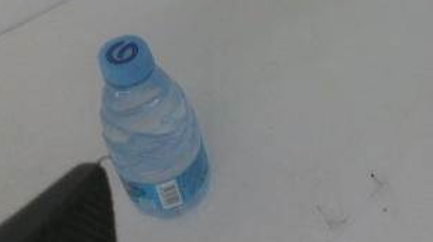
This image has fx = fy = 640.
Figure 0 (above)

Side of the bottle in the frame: left.
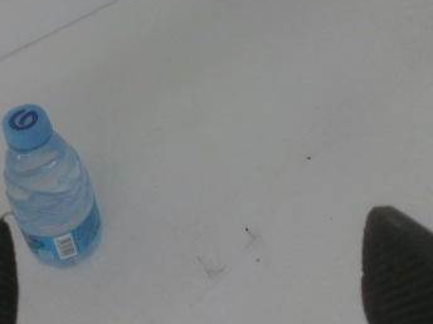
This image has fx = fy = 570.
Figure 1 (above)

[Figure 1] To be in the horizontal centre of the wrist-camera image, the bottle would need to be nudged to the right.
